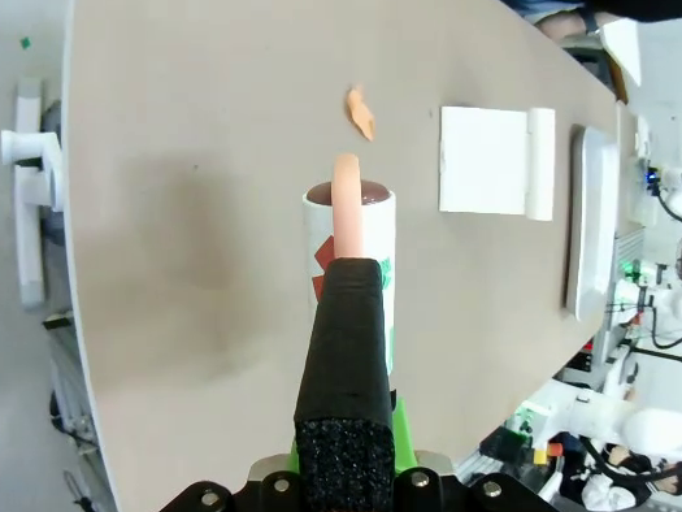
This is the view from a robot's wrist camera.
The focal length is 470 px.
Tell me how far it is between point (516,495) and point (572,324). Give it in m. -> Just about 0.901 m.
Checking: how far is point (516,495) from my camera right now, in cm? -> Approximately 9.0 cm.
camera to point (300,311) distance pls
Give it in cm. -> Approximately 34.1 cm.
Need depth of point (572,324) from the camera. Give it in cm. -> Somewhere near 87.6 cm.
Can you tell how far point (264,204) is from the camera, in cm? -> 30.7 cm from the camera.
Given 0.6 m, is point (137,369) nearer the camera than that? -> Yes
